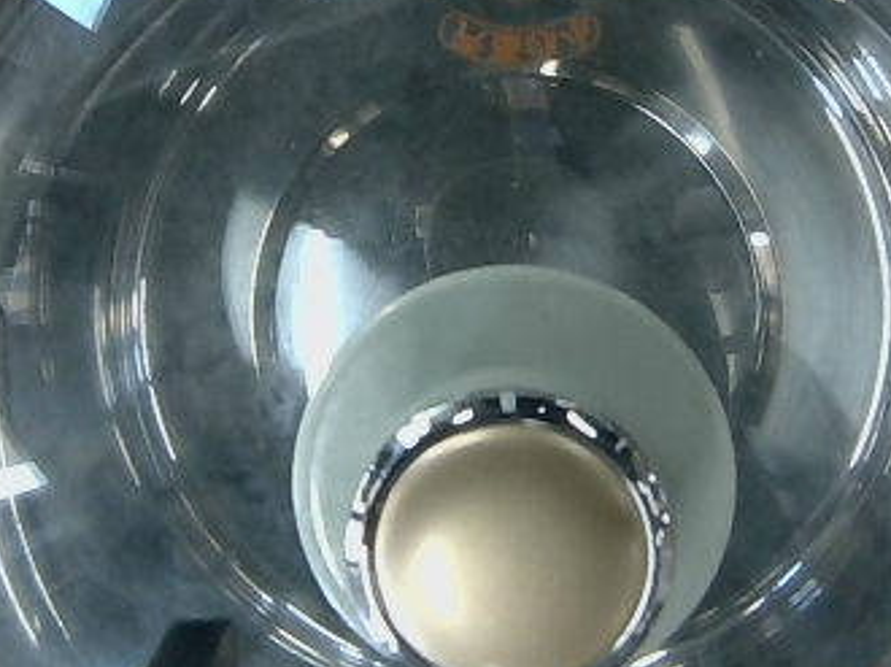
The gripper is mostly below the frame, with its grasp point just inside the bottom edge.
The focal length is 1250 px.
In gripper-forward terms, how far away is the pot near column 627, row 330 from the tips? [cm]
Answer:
3.0
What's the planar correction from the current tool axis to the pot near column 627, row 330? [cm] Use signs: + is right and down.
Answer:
(0.4, -3.3)
